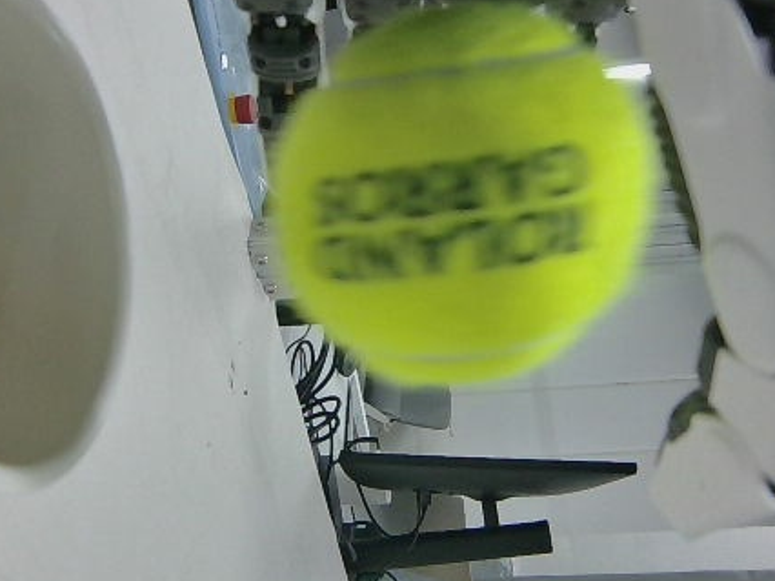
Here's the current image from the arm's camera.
the ball depth: 10.0 centimetres
estimated width of the ball: 4.7 centimetres
